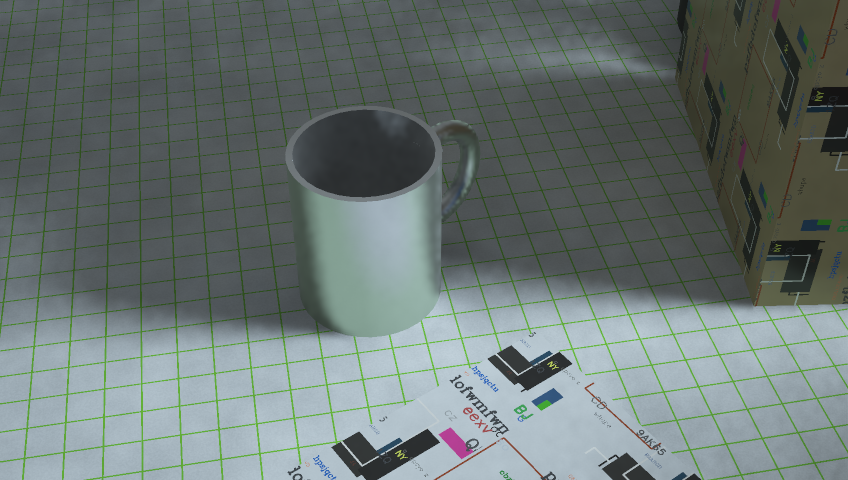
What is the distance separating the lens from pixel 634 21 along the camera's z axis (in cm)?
73.0

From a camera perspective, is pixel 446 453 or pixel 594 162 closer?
pixel 446 453

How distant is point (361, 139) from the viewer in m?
0.531

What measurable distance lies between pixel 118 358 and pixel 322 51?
264mm

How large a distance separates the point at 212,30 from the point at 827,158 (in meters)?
0.401

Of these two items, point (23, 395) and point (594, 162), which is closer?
point (23, 395)

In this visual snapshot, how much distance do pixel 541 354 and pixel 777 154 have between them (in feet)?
0.447

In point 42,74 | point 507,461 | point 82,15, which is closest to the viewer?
point 507,461

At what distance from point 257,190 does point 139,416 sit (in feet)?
0.513

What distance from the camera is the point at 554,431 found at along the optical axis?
485mm

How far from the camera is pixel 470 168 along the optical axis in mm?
554

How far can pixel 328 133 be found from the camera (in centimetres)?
52.2

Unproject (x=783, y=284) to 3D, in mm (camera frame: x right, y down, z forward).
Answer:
(167, 21, 530)

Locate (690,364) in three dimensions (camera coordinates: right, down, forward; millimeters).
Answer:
(120, 56, 513)

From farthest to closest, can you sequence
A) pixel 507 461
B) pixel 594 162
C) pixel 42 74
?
1. pixel 42 74
2. pixel 594 162
3. pixel 507 461

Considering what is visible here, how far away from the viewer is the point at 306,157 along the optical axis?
518 millimetres

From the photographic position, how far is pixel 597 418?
490mm

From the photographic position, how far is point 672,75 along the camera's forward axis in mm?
685

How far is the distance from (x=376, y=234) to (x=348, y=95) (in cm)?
20.4

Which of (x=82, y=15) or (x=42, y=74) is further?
(x=82, y=15)

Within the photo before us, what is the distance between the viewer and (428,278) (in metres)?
0.522

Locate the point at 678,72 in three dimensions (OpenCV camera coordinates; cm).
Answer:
(15.0, -9.8, 67.3)
